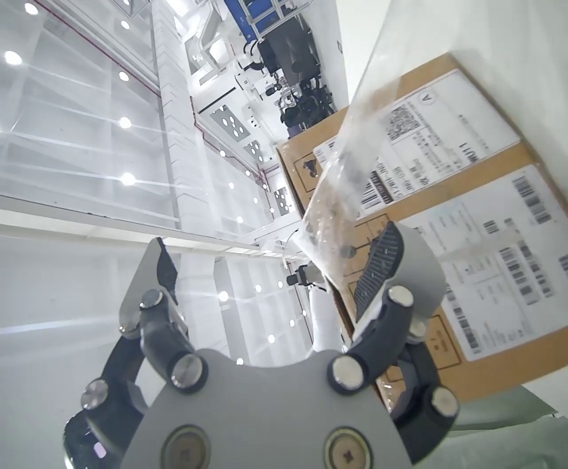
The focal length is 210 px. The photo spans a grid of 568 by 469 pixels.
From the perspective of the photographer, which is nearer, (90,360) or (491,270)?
(491,270)

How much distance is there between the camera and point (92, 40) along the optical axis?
142.99 inches

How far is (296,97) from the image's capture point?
3.996m

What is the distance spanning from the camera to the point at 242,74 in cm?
378.4

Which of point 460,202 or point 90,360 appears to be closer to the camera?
point 460,202

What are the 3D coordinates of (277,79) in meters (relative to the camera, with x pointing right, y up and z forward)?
(0.068, 2.690, 3.825)

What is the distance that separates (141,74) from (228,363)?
20.794 feet

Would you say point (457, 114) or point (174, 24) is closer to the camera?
point (457, 114)

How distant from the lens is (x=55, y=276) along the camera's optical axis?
255.6 centimetres

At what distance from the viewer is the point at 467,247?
13.4 cm

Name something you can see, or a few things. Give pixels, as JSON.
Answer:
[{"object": "clear film strip", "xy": [350, 176]}]

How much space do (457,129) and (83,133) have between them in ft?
15.478

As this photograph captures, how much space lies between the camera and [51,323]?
2.363 m

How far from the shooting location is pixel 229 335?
4.706 m

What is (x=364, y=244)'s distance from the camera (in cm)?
16.1

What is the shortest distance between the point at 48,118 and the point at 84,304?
2733 mm

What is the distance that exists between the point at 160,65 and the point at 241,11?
356.0 cm

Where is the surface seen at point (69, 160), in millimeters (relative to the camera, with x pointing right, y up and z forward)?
(-3067, 973, 3045)
